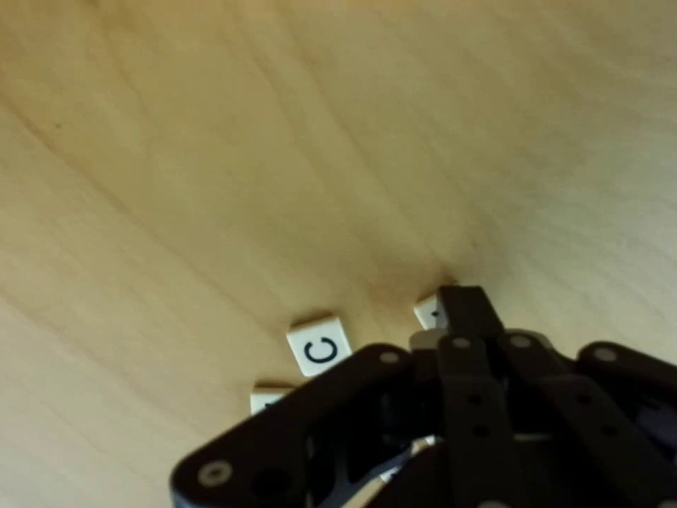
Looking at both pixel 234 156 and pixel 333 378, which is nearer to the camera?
pixel 333 378

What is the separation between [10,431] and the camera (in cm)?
20.1

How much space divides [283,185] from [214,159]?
0.022 m

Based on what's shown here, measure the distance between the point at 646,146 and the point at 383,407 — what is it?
0.110 m

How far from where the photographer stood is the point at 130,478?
0.207m

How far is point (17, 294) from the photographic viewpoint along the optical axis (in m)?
0.180

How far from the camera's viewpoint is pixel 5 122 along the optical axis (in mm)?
159

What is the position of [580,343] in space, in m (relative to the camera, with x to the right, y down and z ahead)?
(0.084, 0.031, 0.175)

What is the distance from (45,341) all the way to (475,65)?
0.168m

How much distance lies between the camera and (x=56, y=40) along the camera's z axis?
0.491 ft

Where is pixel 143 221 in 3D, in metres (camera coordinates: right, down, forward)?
(-0.061, -0.010, 0.168)

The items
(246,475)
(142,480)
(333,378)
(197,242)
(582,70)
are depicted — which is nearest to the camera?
(246,475)

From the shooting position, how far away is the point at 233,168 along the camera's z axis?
0.160 m

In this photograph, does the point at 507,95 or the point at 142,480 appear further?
the point at 142,480

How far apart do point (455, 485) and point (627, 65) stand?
0.420 feet

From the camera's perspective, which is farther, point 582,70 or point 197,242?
point 197,242

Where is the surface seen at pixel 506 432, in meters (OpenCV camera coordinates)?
(0.029, 0.031, 0.087)

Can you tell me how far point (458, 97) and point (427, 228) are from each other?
4.1cm

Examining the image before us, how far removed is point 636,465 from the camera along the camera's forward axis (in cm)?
7.5

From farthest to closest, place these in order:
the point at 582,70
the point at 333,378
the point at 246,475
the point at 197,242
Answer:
the point at 197,242 > the point at 582,70 > the point at 333,378 > the point at 246,475

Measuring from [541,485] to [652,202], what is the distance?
0.111 metres

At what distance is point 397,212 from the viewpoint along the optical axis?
162mm

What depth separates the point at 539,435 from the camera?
0.097 metres
